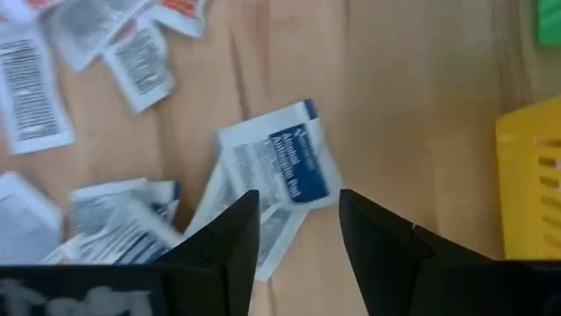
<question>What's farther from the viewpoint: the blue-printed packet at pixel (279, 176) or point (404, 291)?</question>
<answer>The blue-printed packet at pixel (279, 176)</answer>
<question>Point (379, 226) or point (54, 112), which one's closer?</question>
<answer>Point (379, 226)</answer>
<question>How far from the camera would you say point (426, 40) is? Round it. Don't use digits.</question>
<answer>Fourteen centimetres</answer>
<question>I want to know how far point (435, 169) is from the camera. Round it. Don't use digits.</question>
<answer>Fifteen centimetres</answer>
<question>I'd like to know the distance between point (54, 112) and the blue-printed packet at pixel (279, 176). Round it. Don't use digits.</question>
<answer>Twelve centimetres</answer>
